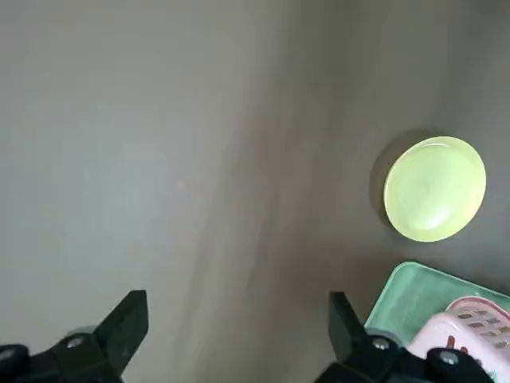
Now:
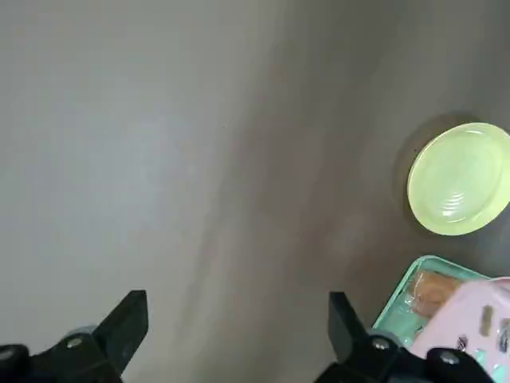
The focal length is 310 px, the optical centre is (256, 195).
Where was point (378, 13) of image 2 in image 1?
[349, 43]
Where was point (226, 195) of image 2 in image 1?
[218, 206]
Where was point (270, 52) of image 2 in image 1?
[255, 78]
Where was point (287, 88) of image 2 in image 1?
[271, 109]
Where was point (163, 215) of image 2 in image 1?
[160, 225]
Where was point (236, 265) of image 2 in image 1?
[228, 271]
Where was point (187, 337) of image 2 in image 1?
[183, 343]
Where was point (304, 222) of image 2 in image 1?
[290, 230]
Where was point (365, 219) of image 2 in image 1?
[346, 227]
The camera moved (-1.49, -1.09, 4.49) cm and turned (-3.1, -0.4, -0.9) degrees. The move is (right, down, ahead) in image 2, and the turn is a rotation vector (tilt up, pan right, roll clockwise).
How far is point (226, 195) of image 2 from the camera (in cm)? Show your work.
In image 1: (218, 206)
Lens distortion: small
With the camera's turn undone = (218, 206) rotated by (3.1, 0.4, 0.9) degrees = (220, 189)
Disparity in x = 220 - 226 = -6 px, too small to triangulate
Depth ≈ 48.3 cm
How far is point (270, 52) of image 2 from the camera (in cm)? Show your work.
In image 1: (255, 78)
Lens distortion: small
With the camera's turn undone = (255, 78) rotated by (3.1, 0.4, 0.9) degrees = (259, 58)
Disparity in x = 259 - 270 = -11 px
Pixels from centre = 259 - 256 = 3 px
Depth = (focal length * move right - pixels from centre * move ahead) / disparity = (310 * (-1.49) - 3 * 4.49) / (-11) = (-461.9 - 13.47) / (-11) = -475.37 / (-11) = 43.2 cm
